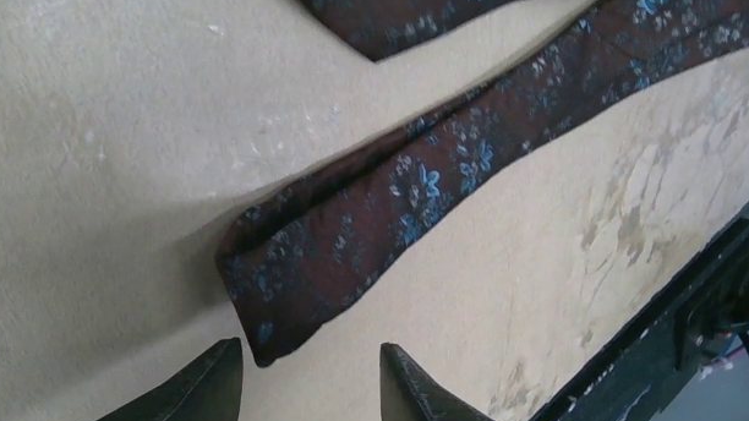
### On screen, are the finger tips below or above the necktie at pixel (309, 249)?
below

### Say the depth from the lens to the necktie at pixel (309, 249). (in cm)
16.4 centimetres

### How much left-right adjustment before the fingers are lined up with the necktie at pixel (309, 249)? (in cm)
left: 0.1 centimetres

